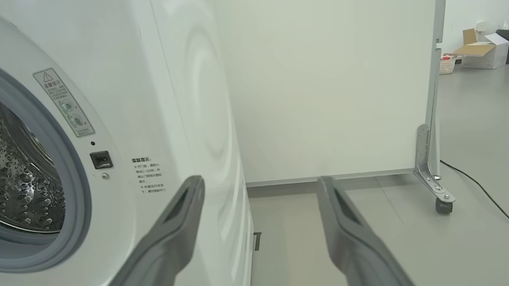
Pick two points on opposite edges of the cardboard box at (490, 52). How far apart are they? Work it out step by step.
Actual span ≈ 41.2 cm
Opposite edges: (461, 46), (506, 56)
Apparent span = √((506 − 461)² + (56 − 46)²) = 46 px
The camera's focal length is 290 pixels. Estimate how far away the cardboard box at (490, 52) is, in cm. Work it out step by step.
Depth = focal length × actual span ÷ apparent span = 290 × 41.2 ÷ 46 = 259.7 cm
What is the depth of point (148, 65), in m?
0.272
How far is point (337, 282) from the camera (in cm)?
68.7
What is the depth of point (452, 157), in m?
1.120
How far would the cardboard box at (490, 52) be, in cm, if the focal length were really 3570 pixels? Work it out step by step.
Depth = focal length × actual span ÷ apparent span = 3570 × 41.2 ÷ 46 = 3197.5 cm
